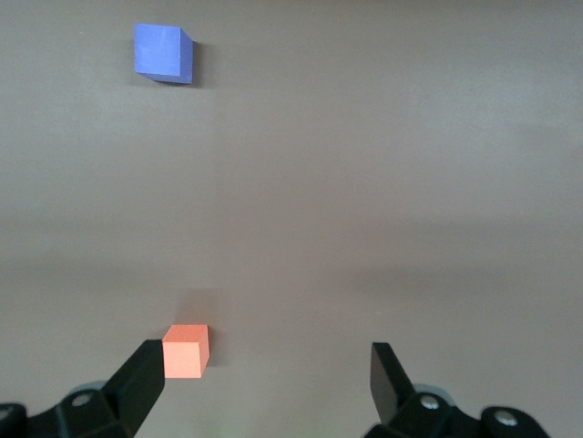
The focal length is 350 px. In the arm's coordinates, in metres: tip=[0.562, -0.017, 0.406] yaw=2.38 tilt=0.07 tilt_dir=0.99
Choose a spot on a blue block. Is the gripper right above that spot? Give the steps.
Blue block: pixel (162, 47)
Going straight down, the gripper lands at: (281, 211)
Error right in the image ≈ -0.149 m
Error up in the image ≈ 0.228 m
Image right, in the arm's axes = (cos(yaw), sin(yaw)) = (cos(2.38), sin(2.38)) = (-0.724, 0.690)
Image up, in the arm's axes = (-sin(yaw), cos(yaw)) = (-0.690, -0.724)
Move = error right · image right + error up · image up = -0.149 · (-0.724, 0.690) + 0.228 · (-0.690, -0.724) = (-0.049, -0.268) m
Goal = tip + move = (0.562, -0.017) + (-0.049, -0.268) = (0.513, -0.285) m
Distance to move = √((-0.049)² + (-0.268)²) = 0.272 m
Lined up (within 0.02 m)? 0.272 ≥ 0.02, so no
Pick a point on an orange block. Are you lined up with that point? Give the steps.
Orange block: pixel (185, 342)
Going straight down, the gripper lands at: (281, 211)
Error right in the image ≈ -0.153 m
Error up in the image ≈ -0.197 m
Image right, in the arm's axes = (cos(yaw), sin(yaw)) = (cos(2.38), sin(2.38)) = (-0.724, 0.690)
Image up, in the arm's axes = (-sin(yaw), cos(yaw)) = (-0.690, -0.724)
Move = error right · image right + error up · image up = -0.153 · (-0.724, 0.690) + (-0.197) · (-0.690, -0.724) = (0.247, 0.037) m
Goal = tip + move = (0.562, -0.017) + (0.247, 0.037) = (0.809, 0.020) m
Distance to move = √(0.247² + 0.037²) = 0.250 m
Lined up (within 0.02 m)? 0.250 ≥ 0.02, so no
